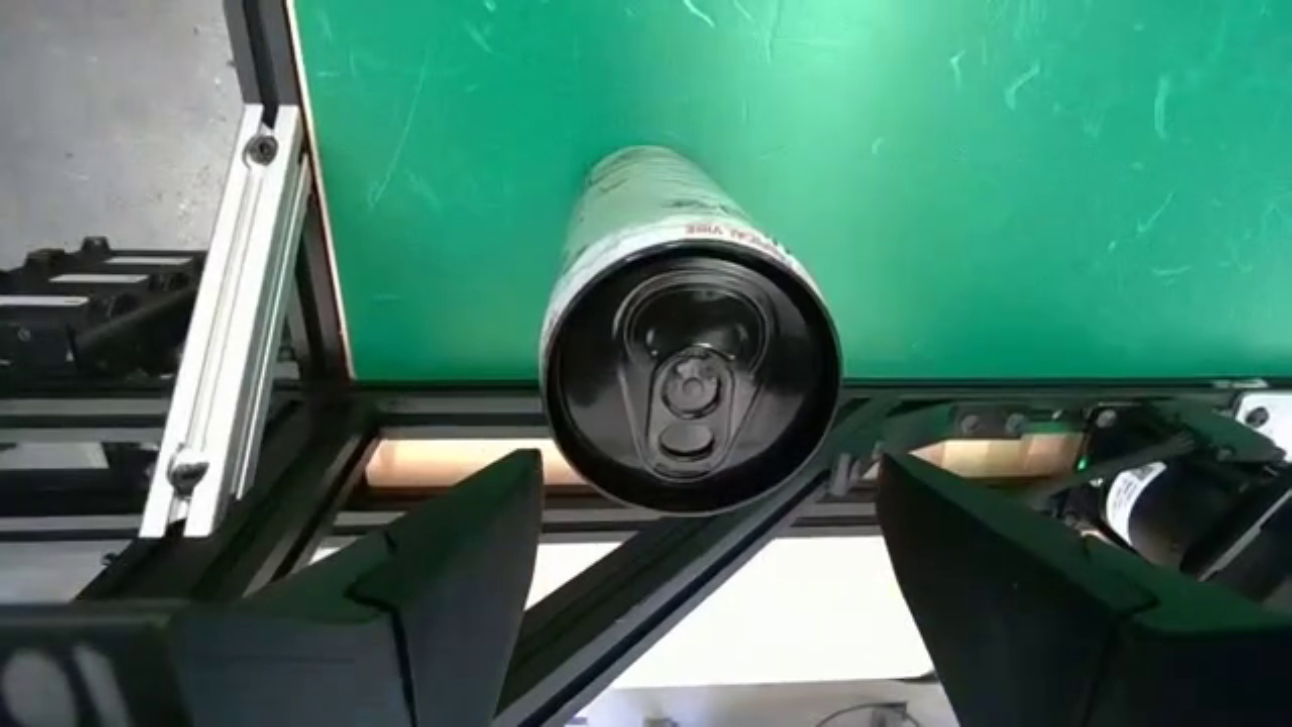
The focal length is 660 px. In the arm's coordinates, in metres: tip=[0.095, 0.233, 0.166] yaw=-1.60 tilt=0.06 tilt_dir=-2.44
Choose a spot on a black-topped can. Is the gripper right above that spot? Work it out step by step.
Black-topped can: pixel (689, 344)
Going straight down, the gripper lands at: (708, 443)
Gap right in the image ≈ -0.004 m
Gap up in the image ≈ 0.019 m
Image right, in the arm's axes = (cos(yaw), sin(yaw)) = (cos(-1.60), sin(-1.60)) = (-0.029, -1.000)
Image up, in the arm's axes = (-sin(yaw), cos(yaw)) = (1.000, -0.029)
Move = gap right · image right + gap up · image up = -0.004 · (-0.029, -1.000) + 0.019 · (1.000, -0.029) = (0.019, 0.003) m
Goal = tip + move = (0.095, 0.233) + (0.019, 0.003) = (0.114, 0.236) m
Distance to move = √(0.019² + 0.003²) = 0.019 m
Lined up (within 0.02 m)? 0.019 < 0.02, so yes
